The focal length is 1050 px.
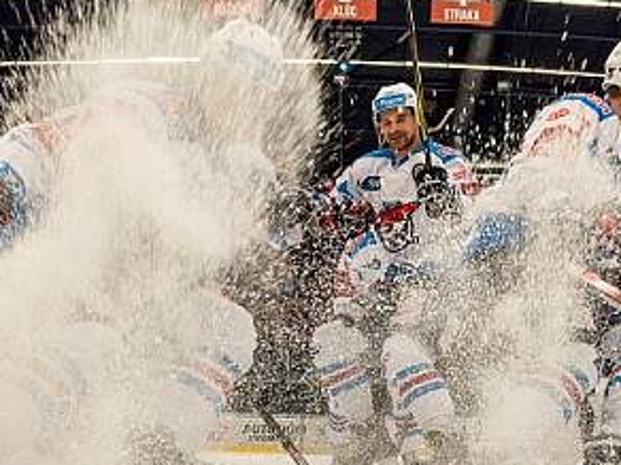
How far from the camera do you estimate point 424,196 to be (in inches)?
200

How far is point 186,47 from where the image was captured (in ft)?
12.1

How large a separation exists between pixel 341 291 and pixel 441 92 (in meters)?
13.2

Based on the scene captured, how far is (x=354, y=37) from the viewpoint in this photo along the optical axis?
11.8 metres

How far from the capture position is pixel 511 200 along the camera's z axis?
3.40 meters

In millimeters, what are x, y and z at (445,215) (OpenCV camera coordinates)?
(638, -76, 4949)

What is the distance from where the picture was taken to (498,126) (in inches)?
777

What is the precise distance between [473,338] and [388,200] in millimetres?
1010

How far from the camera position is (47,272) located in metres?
2.35

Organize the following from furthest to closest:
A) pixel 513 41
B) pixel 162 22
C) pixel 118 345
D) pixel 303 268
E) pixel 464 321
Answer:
pixel 513 41 > pixel 162 22 > pixel 303 268 > pixel 464 321 > pixel 118 345

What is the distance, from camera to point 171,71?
9.40ft

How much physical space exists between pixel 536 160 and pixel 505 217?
223 mm

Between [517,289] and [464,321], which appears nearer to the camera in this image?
[517,289]

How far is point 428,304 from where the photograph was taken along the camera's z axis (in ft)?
14.7

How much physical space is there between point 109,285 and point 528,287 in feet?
5.30

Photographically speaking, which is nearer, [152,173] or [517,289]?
[152,173]

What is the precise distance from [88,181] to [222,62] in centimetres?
63

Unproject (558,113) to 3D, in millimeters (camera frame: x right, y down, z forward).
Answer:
(784, -373, 3337)

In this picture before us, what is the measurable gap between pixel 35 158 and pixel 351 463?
9.59 ft

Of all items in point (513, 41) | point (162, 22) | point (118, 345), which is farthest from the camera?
point (513, 41)

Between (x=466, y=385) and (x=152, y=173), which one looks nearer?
(x=152, y=173)

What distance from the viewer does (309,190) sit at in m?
5.39

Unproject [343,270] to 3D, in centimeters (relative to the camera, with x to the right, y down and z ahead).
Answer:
(17, 19, 521)
